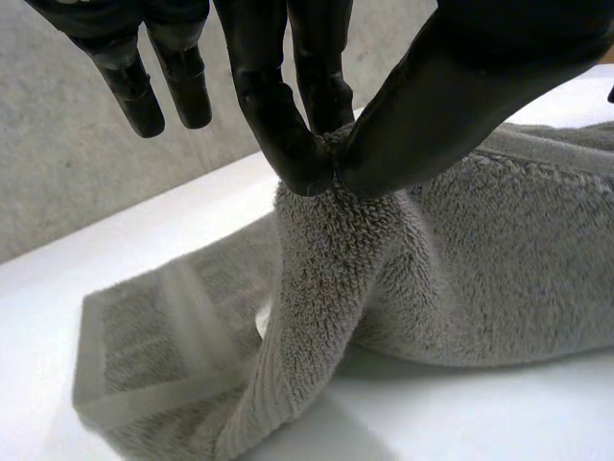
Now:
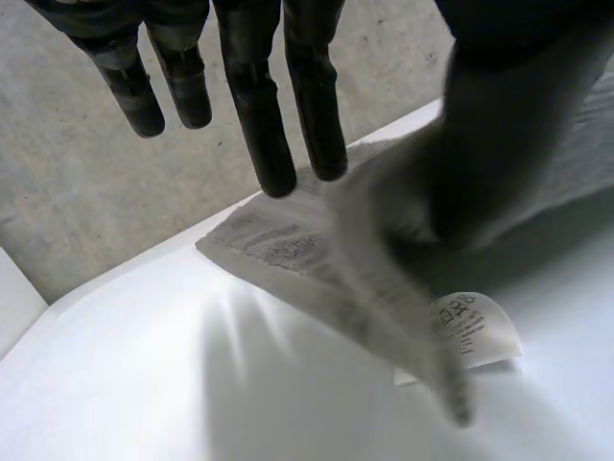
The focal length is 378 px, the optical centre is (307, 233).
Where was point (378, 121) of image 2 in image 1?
[239, 152]
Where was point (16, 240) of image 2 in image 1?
out of view
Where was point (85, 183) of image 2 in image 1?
out of view
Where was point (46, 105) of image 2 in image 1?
out of view
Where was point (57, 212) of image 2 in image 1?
out of view
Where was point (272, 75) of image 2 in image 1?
hidden
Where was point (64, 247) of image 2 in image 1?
out of view
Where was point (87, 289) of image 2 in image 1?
out of view
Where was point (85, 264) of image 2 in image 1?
out of view
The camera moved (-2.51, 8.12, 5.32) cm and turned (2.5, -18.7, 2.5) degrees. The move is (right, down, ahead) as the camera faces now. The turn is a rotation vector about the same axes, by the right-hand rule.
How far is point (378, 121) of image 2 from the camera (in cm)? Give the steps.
In image 1: (239, 152)
Lens distortion: small
Corrected for the turn = (239, 152) rotated by (-2.5, 18.7, -2.5) degrees = (360, 170)
Disparity in y = 170 - 121 = 49 px
Pixels from centre = 170 - 233 = -63 px
Depth = (focal length * move down - pixels from centre * move ahead) / disparity = (378 * 8.12 - (-63) * 5.32) / 49 = (3069.36 - (-335.16)) / 49 = 3404.52 / 49 = 69.5 cm
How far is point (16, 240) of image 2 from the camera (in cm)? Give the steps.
In image 1: out of view, so can't triangulate
Depth: about 56.6 cm
